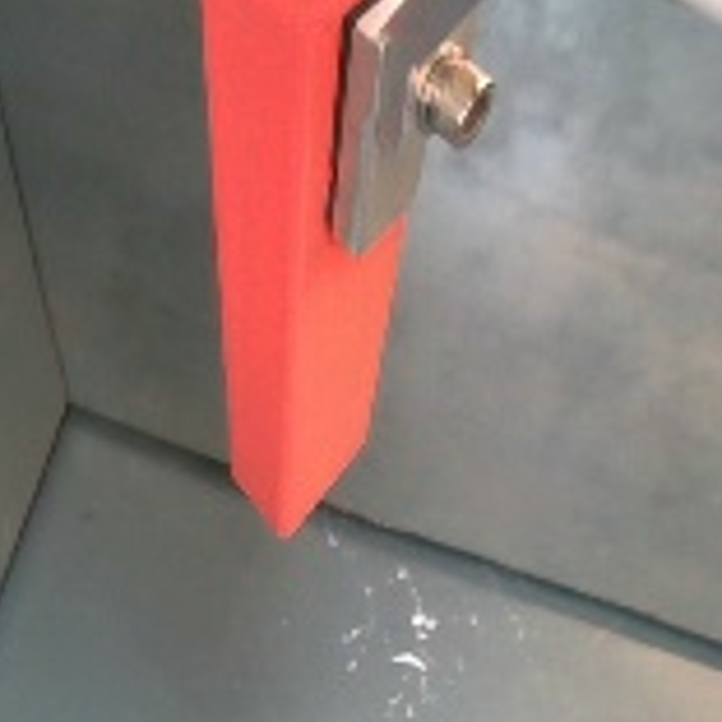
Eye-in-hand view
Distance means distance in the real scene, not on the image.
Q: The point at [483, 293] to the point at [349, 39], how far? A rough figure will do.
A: 8 inches
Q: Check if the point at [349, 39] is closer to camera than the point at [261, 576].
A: yes
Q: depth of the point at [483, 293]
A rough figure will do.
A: 13 inches
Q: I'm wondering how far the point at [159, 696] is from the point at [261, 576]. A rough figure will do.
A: 2 inches
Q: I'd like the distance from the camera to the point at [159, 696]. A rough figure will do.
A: 12 inches
